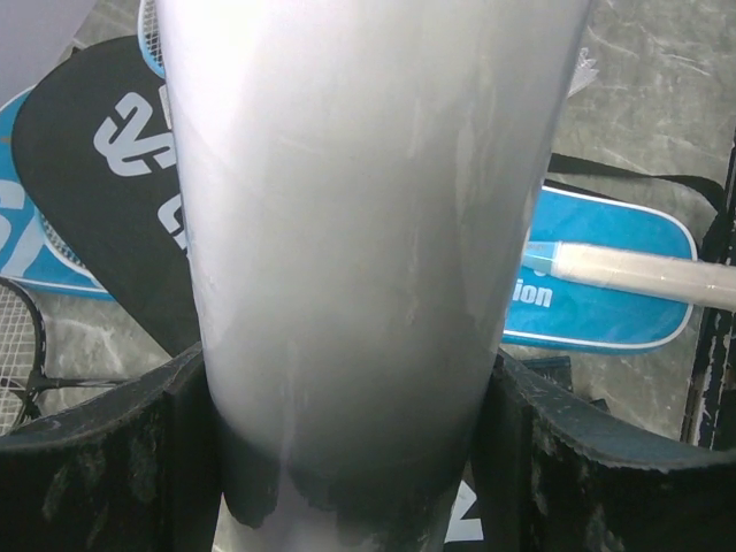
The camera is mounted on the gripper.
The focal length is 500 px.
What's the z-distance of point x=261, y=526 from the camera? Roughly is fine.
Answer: approximately 4 in
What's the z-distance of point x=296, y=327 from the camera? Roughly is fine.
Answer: approximately 3 in
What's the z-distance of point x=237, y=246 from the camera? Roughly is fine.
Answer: approximately 3 in
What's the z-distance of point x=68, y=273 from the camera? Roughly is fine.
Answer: approximately 18 in
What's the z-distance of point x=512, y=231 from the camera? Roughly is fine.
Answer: approximately 3 in
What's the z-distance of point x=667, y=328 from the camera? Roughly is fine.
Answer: approximately 12 in
